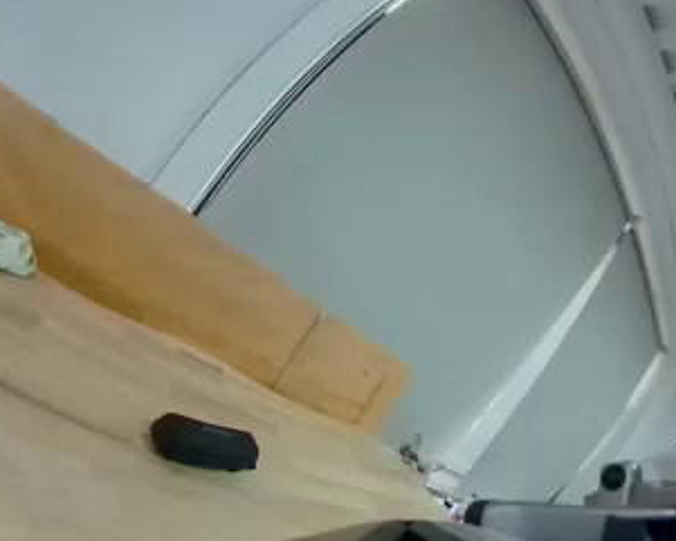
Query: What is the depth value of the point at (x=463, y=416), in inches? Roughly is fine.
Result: 60 in.
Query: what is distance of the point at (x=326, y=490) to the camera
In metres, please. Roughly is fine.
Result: 0.56 m.
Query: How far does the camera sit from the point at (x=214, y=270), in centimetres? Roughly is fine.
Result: 81 cm.
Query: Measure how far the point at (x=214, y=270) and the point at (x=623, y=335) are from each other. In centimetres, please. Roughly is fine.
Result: 279 cm.
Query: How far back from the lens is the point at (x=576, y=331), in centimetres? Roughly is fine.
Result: 175 cm.
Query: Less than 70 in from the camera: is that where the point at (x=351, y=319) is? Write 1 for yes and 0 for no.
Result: 1
